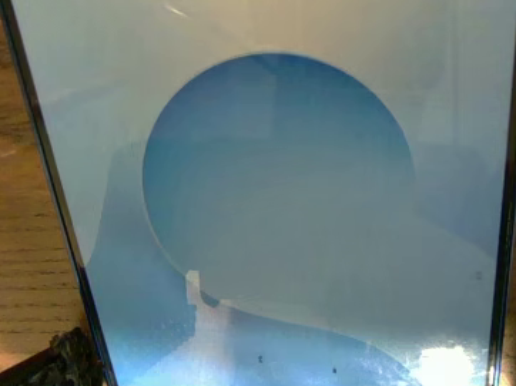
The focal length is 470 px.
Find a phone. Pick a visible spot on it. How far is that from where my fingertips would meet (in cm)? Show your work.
Where the fingertips would meet: at (307, 372), depth: about 9.5 cm
Phone: at (274, 94), depth: about 6.9 cm
Ahead = object depth - fingertip depth = 6.9 - 9.5 = -2.6 cm
Right of the fingertips: about -0.5 cm
Down from the fingertips: about -5.1 cm
Total distance = sqrt(ahead^2 + right^2 + down^2) = sqrt((-2.6)^2 + (-0.5)^2 + (-5.1)^2) = 5.7 cm
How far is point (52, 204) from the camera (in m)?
0.085
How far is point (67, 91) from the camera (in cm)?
7.0
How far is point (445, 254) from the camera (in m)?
0.077
